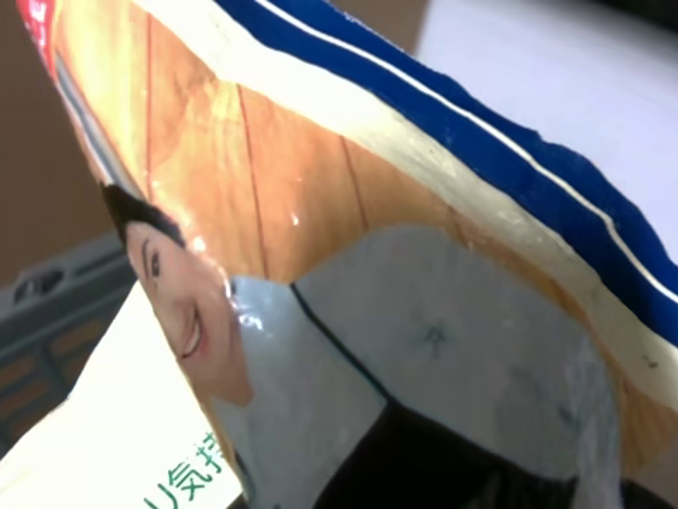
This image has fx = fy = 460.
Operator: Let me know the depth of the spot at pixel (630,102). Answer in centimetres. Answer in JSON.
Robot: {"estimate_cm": 42.2}
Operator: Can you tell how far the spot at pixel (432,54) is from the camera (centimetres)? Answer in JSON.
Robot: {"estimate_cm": 56.6}
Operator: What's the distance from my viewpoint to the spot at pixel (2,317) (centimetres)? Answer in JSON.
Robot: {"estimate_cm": 22.3}
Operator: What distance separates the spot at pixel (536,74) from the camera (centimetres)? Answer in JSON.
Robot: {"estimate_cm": 48.0}
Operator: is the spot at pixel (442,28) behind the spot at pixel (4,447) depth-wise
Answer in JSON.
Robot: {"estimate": true}
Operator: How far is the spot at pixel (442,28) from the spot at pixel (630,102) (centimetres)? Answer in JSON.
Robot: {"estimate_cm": 23.1}
